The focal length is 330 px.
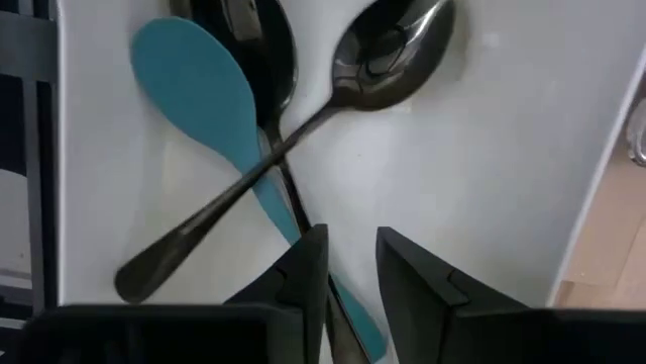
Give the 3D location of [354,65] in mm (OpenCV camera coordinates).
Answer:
(12, -48, 132)

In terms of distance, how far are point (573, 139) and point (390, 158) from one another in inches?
3.31

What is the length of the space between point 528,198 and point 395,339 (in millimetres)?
109

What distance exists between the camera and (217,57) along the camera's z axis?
12.0 cm

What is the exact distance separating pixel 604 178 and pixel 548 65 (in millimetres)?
60

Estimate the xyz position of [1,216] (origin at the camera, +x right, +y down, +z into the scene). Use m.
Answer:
(-0.158, 0.015, 0.160)

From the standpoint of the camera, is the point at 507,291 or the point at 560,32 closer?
the point at 560,32

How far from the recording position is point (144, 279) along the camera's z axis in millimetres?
130

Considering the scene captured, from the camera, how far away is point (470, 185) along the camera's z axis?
0.154m

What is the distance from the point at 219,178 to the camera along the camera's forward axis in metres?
0.151

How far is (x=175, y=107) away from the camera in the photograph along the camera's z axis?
0.415 ft

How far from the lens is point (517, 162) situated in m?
0.151

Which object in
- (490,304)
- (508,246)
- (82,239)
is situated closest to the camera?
(490,304)

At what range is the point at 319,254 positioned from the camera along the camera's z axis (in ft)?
0.271

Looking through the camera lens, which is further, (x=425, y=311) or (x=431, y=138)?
(x=431, y=138)

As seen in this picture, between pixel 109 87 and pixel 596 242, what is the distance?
0.722ft

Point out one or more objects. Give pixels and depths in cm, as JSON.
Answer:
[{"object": "dark metal spoon", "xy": [389, 56], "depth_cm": 12.6}, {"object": "blue plastic spoon", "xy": [207, 96], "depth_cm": 12.6}, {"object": "white tray", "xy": [485, 142], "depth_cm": 14.9}]

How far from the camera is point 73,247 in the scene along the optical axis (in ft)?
0.348
